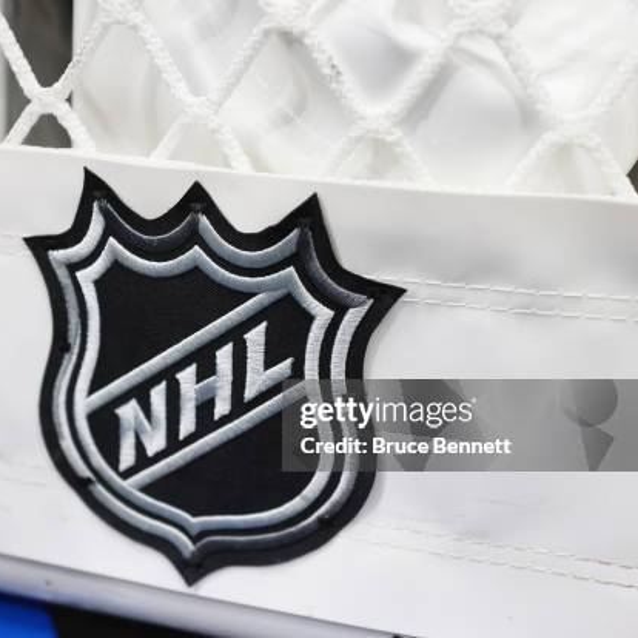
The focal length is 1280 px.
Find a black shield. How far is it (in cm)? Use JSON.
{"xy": [199, 375], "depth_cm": 33.3}
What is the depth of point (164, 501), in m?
0.343
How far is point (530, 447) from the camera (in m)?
0.316
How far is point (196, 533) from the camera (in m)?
0.341
